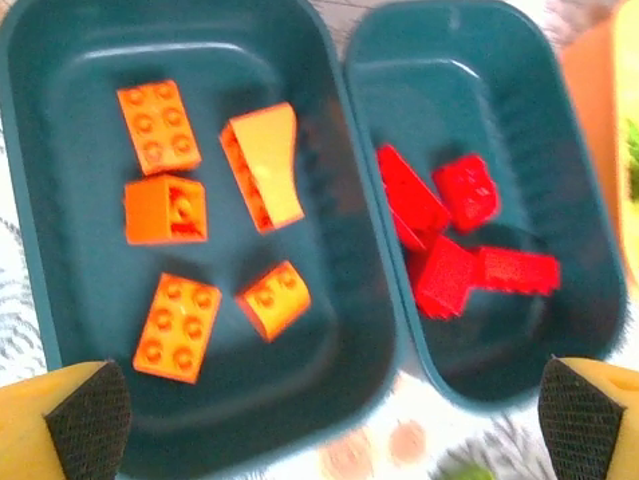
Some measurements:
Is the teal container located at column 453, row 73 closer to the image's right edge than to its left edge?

yes

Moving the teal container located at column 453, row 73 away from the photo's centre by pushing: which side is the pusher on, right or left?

left

